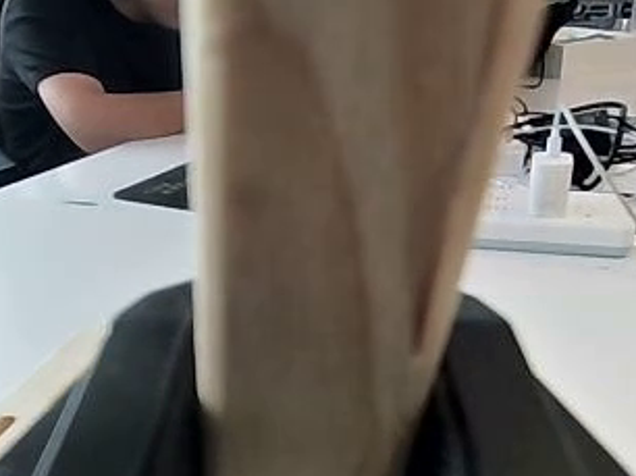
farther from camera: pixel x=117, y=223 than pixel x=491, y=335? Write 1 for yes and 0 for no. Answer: 1
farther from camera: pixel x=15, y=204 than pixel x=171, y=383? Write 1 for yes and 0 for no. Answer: 1
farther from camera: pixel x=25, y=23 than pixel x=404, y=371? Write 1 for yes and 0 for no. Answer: 1
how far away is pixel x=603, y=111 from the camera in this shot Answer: I'd say 29.3 inches.
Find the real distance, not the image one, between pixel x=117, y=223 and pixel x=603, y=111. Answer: 21.8 inches
